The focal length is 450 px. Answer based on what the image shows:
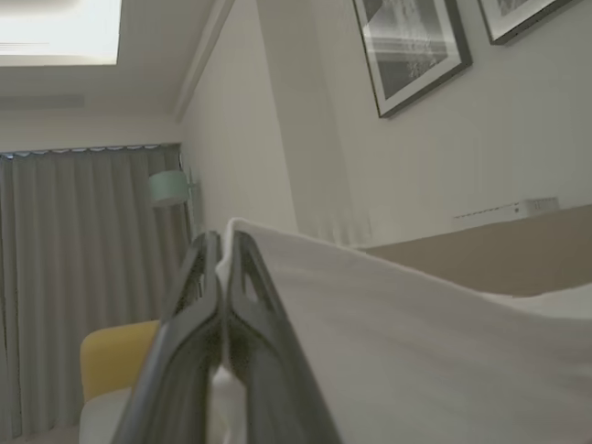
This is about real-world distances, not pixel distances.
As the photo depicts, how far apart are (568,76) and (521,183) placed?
0.282 m

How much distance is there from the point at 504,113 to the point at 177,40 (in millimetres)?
2058

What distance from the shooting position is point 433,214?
5.138 ft

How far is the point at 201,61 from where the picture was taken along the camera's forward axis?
9.097 feet

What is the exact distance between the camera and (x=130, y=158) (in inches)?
138.78

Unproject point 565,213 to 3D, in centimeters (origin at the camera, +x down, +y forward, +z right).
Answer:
(-1.6, 88.3, 47.9)

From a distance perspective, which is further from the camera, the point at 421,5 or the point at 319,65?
the point at 319,65

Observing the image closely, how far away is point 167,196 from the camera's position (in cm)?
300.6

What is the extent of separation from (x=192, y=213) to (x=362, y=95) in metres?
2.075

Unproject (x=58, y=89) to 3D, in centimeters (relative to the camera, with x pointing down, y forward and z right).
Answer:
(-94.7, 291.7, -168.0)

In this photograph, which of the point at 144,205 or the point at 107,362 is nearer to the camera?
the point at 107,362

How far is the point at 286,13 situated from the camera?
2.017 metres

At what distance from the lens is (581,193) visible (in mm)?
1133

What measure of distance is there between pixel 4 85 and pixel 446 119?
2.810 m

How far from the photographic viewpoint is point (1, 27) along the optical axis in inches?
91.60

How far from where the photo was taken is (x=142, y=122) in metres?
3.561

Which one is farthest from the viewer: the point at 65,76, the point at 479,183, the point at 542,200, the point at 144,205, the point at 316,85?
the point at 144,205
